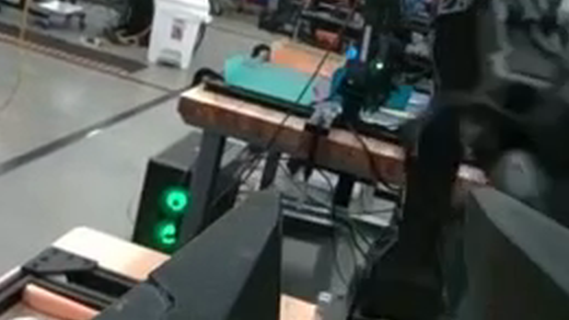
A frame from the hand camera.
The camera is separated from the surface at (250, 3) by 564 centimeters.
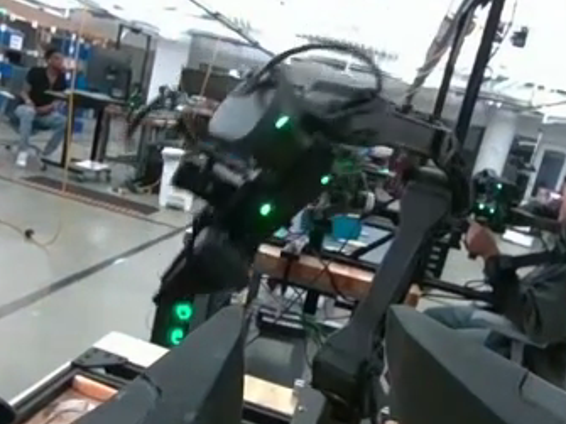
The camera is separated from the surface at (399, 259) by 69 centimeters.
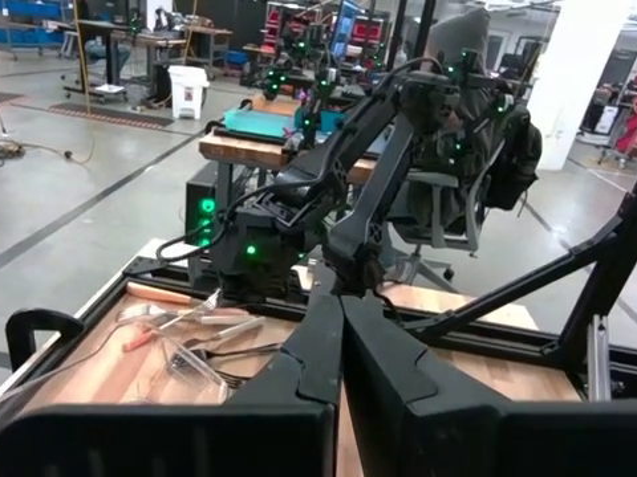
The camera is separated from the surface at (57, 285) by 212 centimeters.
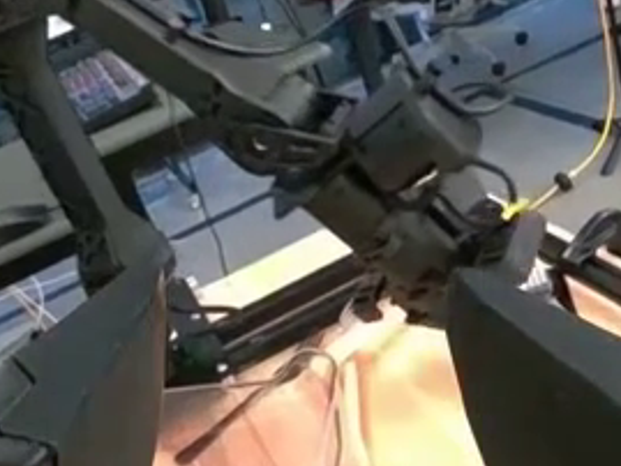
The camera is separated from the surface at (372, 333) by 71 centimeters.
